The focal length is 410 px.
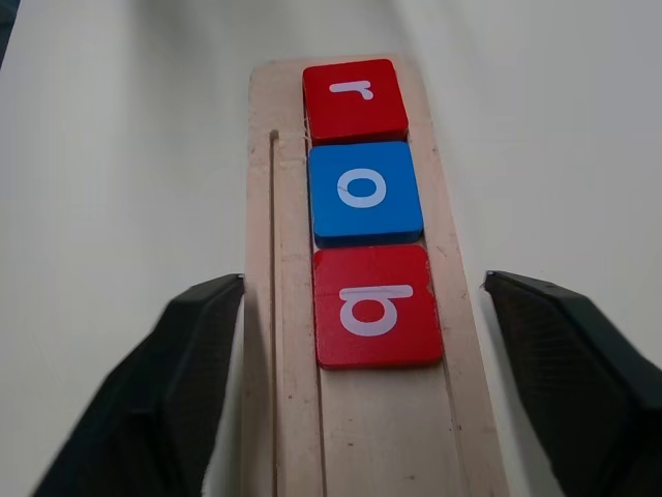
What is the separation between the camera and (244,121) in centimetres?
14.5

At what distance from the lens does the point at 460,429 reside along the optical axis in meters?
0.10

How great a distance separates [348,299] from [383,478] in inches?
1.69

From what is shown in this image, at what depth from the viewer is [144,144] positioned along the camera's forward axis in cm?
14.3

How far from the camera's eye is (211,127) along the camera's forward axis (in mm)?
145

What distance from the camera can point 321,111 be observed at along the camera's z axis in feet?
0.44

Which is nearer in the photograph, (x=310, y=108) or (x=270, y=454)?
(x=270, y=454)

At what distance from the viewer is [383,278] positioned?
0.361 ft

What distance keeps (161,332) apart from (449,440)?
0.238 feet

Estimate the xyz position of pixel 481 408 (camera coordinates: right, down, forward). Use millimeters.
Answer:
(39, 40, 103)

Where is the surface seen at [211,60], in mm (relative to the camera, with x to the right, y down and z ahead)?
(-44, -73, 157)

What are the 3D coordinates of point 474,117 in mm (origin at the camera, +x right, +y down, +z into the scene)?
(53, -47, 146)

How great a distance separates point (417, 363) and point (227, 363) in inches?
1.85

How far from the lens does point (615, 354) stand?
0.208 ft

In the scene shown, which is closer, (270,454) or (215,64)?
(270,454)

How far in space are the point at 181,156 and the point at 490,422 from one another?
0.407 ft

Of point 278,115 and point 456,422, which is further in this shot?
point 278,115

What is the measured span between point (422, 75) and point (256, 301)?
105 millimetres

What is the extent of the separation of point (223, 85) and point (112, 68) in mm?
46

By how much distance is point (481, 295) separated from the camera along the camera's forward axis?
0.12m

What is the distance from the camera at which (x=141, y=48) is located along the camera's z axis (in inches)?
6.33
